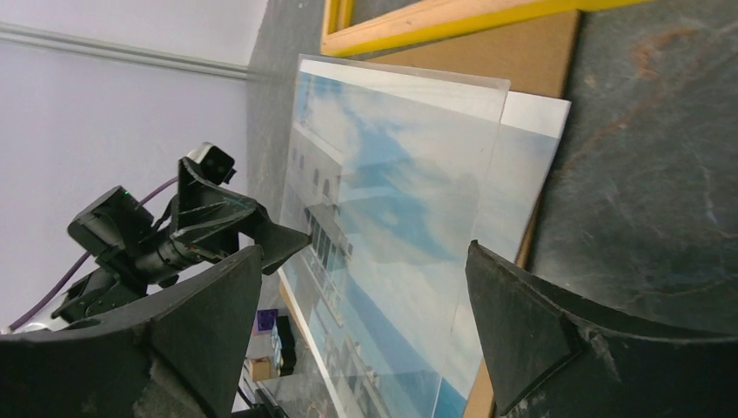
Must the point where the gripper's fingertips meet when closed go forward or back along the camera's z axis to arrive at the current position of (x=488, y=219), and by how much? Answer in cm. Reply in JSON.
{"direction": "forward", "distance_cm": 3.0}

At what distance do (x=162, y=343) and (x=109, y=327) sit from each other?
11mm

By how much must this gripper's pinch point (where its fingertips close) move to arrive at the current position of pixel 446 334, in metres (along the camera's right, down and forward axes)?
(0.046, 0.052, 0.058)

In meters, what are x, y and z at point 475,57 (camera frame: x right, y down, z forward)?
(0.055, -0.077, 0.190)

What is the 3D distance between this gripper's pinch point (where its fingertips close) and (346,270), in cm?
18.8

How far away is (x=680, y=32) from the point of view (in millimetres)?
114

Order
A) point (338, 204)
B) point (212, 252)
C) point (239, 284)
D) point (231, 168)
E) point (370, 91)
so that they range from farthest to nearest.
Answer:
1. point (231, 168)
2. point (212, 252)
3. point (338, 204)
4. point (370, 91)
5. point (239, 284)

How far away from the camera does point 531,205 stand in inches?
6.21

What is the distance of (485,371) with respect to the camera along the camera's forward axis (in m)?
0.180

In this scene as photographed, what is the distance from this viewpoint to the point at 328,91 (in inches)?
14.99

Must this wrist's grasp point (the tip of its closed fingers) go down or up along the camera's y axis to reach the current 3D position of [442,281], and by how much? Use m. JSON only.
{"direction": "down", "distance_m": 0.023}

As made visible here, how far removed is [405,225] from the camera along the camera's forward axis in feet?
0.805

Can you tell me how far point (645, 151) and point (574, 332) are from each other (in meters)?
0.084

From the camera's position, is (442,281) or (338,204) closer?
(442,281)

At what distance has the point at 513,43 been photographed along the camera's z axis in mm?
167

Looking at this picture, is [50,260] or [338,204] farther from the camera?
[50,260]

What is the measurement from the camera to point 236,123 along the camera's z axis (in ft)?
3.160

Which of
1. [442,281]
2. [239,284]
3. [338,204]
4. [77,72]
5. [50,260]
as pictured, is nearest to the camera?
[239,284]

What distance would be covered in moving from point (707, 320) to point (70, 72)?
1091mm

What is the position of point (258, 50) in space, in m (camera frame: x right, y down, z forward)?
(-0.222, -0.328, 0.768)

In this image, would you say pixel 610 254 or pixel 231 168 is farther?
pixel 231 168

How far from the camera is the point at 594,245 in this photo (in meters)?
0.136

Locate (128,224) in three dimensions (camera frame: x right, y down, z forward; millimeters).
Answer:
(-262, 15, 410)

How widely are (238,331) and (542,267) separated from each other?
0.120 meters

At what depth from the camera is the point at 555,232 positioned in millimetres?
150

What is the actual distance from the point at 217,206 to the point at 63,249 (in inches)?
24.89

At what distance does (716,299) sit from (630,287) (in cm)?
2.2
